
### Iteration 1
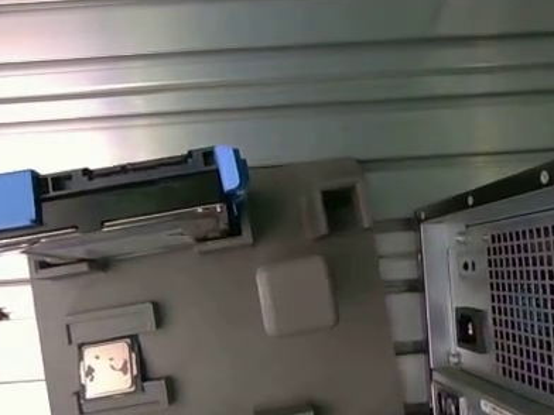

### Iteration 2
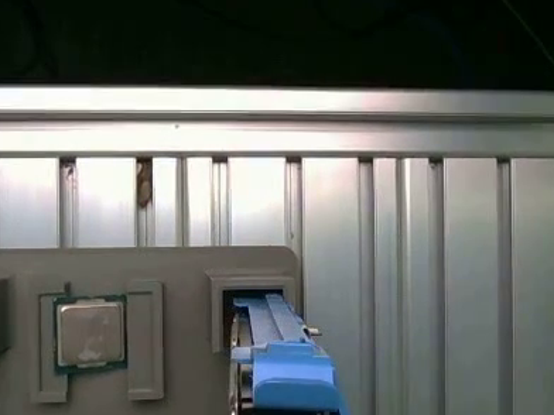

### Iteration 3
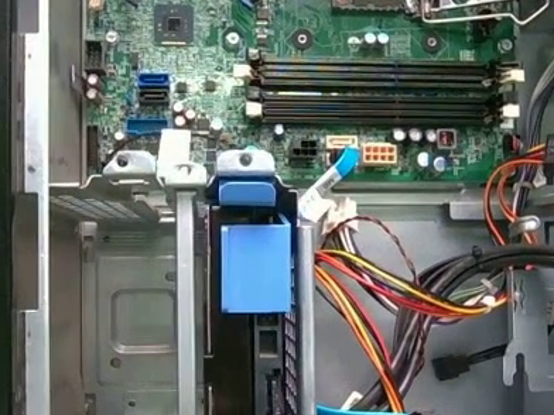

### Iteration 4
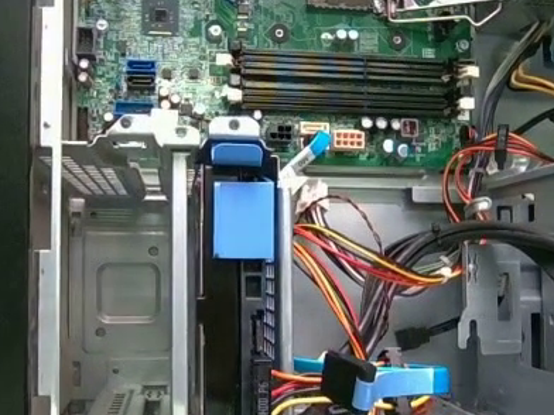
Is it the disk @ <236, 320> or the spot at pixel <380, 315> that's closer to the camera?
the disk @ <236, 320>
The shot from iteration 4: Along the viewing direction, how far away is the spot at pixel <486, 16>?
35.7cm
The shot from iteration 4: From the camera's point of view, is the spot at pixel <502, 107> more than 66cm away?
no
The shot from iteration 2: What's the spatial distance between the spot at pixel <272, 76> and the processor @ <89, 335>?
96.3cm
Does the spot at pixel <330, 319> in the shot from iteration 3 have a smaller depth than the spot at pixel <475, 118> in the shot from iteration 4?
yes
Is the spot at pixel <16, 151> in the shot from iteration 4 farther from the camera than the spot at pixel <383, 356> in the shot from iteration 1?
no
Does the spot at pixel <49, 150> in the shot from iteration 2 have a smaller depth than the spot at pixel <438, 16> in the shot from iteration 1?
yes
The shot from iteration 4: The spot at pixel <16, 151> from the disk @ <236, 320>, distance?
9.0cm
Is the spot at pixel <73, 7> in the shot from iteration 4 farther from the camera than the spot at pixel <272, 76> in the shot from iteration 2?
no
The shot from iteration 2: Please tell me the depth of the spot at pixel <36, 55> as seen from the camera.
110.6cm
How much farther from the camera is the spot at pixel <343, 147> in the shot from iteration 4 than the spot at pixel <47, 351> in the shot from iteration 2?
7.3cm
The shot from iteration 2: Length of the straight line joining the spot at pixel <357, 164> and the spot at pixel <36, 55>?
99.0cm
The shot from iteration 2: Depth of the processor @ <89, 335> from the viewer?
27.0cm
